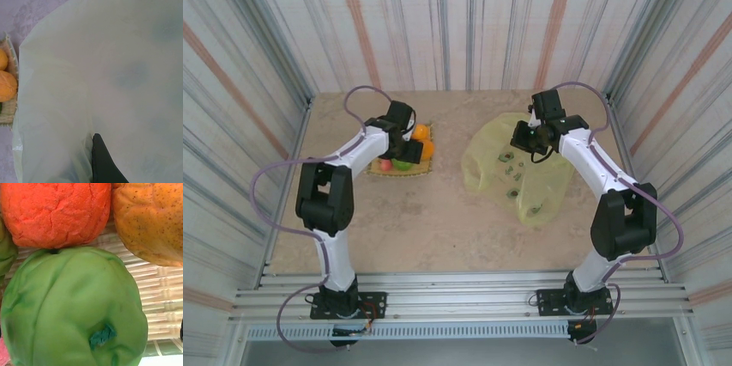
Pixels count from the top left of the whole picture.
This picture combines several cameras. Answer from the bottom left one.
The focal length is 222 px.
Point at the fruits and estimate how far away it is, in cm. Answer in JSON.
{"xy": [55, 194], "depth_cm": 9.3}
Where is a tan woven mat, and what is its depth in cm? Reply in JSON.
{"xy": [174, 290], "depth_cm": 14.1}
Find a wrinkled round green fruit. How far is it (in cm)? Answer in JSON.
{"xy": [73, 313], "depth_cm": 8.2}
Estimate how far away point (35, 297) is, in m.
0.086
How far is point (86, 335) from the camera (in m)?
0.083
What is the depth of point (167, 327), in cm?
14.0
